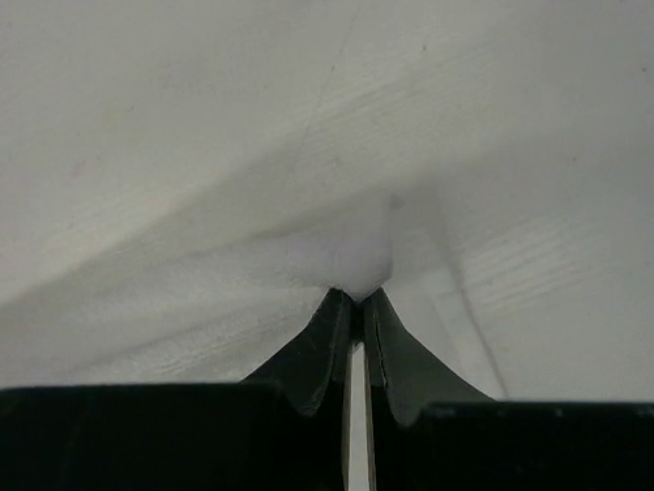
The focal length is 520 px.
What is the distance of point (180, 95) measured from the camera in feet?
0.943

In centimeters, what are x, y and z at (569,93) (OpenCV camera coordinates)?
(12.7, -8.0, 25.8)

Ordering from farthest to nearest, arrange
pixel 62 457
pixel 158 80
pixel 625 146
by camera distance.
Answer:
pixel 158 80 > pixel 625 146 > pixel 62 457

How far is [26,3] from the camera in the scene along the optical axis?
292mm

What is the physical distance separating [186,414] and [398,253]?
10.04 inches

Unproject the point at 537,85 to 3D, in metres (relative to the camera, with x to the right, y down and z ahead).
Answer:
(0.110, -0.084, 0.260)

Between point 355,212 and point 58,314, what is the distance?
182 mm

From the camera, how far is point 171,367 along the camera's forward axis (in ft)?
0.959

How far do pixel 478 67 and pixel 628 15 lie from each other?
0.262ft

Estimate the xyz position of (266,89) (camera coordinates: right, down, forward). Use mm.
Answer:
(-32, -85, 280)

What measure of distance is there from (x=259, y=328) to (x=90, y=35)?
0.612ft

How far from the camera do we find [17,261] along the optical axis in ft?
1.040

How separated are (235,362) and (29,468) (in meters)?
0.262

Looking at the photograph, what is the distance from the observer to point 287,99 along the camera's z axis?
27.9 cm

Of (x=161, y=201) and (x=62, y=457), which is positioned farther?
(x=161, y=201)

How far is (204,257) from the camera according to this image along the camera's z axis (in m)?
0.296

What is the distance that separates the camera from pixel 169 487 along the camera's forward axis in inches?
1.23

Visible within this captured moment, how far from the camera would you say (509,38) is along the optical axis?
0.848ft

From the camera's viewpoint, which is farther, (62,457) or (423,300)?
(423,300)

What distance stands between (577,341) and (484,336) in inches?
2.03

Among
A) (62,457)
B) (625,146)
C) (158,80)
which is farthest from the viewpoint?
(158,80)

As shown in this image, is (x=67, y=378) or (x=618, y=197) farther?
(x=67, y=378)

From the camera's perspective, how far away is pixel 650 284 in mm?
267
